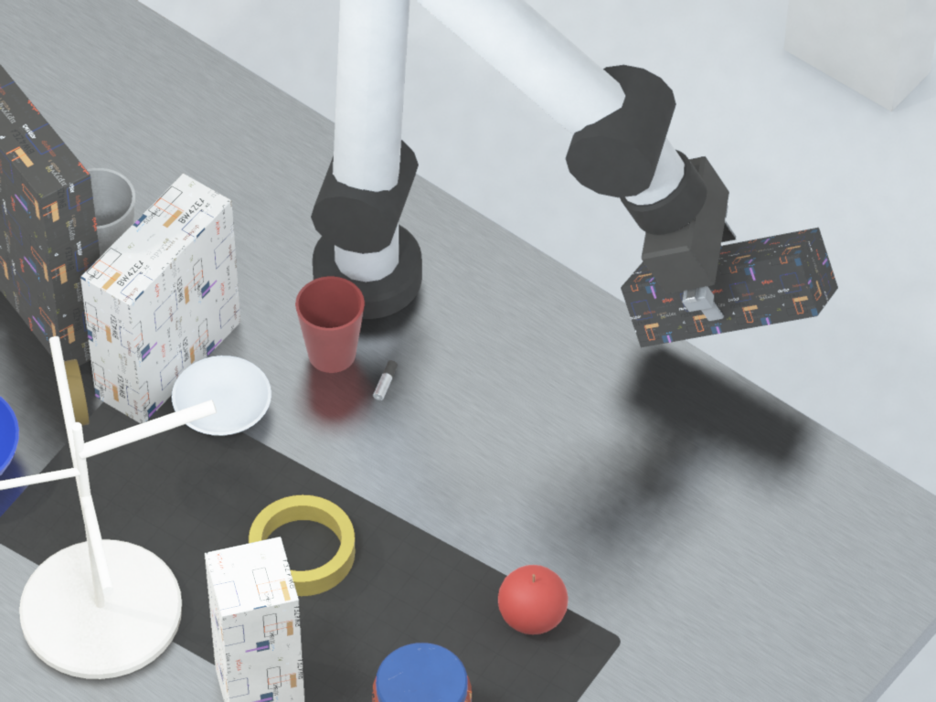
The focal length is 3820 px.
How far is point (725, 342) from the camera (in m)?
4.588
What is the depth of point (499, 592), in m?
3.561
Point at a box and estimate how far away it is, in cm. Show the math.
Position in the image: (255, 623)
Edge pixels: (212, 627), (299, 618)
Apparent size = √((299 − 212)² + (627 − 618)²) = 87 px
True size ≈ 8.2 cm
Distance = focal length × true size ÷ apparent size = 3820 × 8.2 ÷ 87 = 360.0 cm
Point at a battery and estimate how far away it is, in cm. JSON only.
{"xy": [385, 380], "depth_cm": 374.6}
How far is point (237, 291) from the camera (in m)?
3.761
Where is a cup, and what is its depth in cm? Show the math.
Position in the image: (330, 322)
Edge pixels: (329, 277), (329, 372)
Apparent size = 372 − 277 = 95 px
True size ≈ 9.5 cm
Distance = focal length × true size ÷ apparent size = 3820 × 9.5 ÷ 95 = 382.0 cm
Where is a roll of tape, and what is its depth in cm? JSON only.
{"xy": [319, 515], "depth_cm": 364.4}
